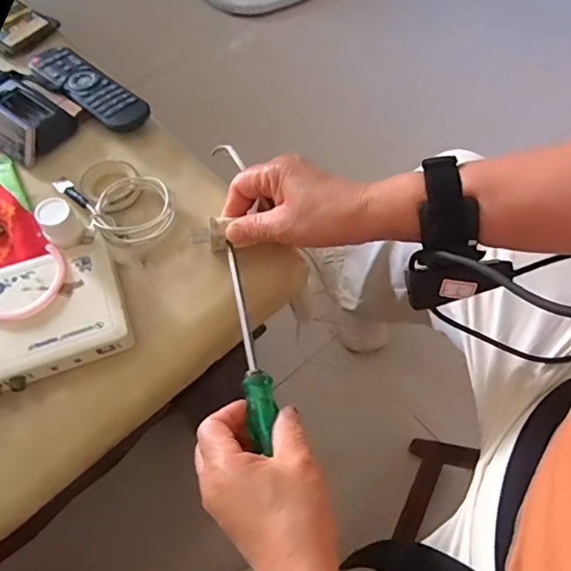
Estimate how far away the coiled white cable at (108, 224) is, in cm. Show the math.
Opposite edges: (56, 190), (164, 184)
True span across the line of sight ~ 9.2 cm
Apparent span = sqrt((164 - 56)**2 + (190 - 184)**2) = 108 px
Focal length ~ 490 px
Distance from the camera = focal length * true span / apparent span = 490 * 9.2 / 108 = 41.7 cm
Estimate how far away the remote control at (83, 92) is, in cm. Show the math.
Opposite edges: (39, 53), (142, 125)
True span across the line of sight ~ 12.2 cm
Apparent span = sqrt((142 - 39)**2 + (125 - 53)**2) = 126 px
Distance from the camera = focal length * true span / apparent span = 490 * 12.2 / 126 = 47.4 cm
